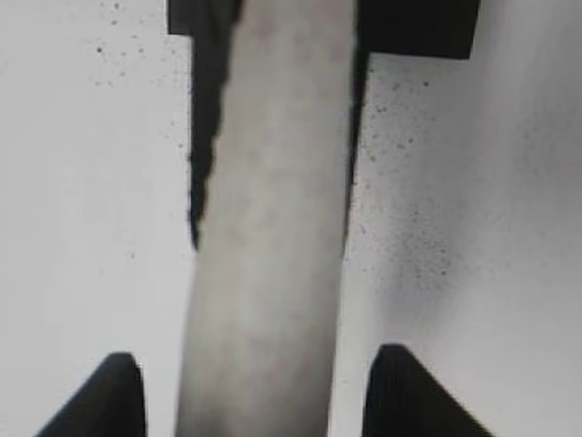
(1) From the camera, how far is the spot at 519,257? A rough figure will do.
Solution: The depth is 9 inches.
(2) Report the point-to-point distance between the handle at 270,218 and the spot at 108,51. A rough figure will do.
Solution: I'd say 6 inches.
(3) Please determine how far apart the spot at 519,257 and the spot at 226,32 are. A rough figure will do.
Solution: Roughly 7 inches in a straight line.
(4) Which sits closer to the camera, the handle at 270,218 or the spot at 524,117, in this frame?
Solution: Closer: the handle at 270,218
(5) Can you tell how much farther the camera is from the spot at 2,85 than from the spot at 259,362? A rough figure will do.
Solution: That's about 6 inches.
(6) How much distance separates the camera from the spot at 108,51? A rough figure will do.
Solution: 8 inches or so.
